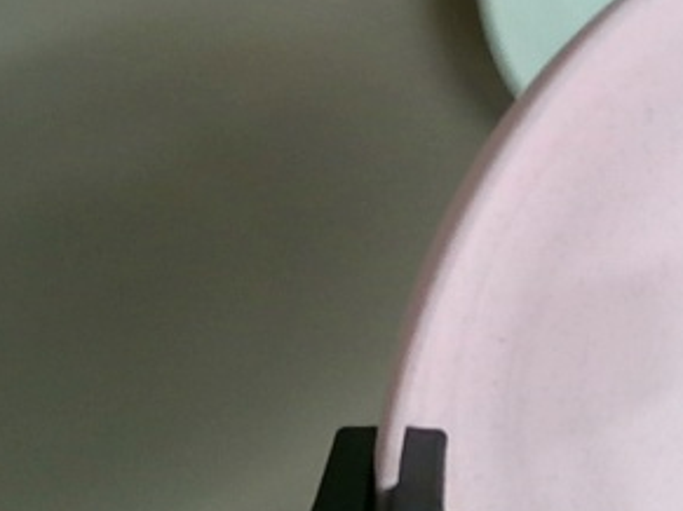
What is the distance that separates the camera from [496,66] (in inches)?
15.65

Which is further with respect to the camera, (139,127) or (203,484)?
(203,484)

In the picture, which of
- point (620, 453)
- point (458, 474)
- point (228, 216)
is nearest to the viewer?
point (458, 474)

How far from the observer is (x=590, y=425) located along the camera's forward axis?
18.0 cm

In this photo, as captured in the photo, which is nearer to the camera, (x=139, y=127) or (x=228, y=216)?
(x=139, y=127)

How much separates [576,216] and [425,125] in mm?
244

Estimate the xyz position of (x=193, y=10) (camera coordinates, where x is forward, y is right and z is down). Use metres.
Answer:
(0.347, -0.056, -0.094)

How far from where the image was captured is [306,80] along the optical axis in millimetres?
372

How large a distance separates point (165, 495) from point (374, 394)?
0.340ft

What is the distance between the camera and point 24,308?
1.222 feet

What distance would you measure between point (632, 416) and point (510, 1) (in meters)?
0.23

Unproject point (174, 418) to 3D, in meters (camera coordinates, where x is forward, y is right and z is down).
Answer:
(0.414, -0.071, 0.070)

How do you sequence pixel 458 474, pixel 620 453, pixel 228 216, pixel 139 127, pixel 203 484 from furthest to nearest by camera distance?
pixel 203 484, pixel 228 216, pixel 139 127, pixel 620 453, pixel 458 474

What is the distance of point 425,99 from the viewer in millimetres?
394

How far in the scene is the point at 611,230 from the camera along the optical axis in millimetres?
165

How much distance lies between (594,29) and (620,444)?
9.3 centimetres

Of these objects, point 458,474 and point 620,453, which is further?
point 620,453

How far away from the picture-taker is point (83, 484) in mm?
412

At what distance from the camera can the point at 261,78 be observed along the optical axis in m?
0.37

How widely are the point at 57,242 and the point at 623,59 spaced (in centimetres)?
27.0

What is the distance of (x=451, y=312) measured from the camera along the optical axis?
149 millimetres

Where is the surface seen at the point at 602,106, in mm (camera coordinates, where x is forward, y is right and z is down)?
(150, 45, -25)

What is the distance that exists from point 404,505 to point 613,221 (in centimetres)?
6.5
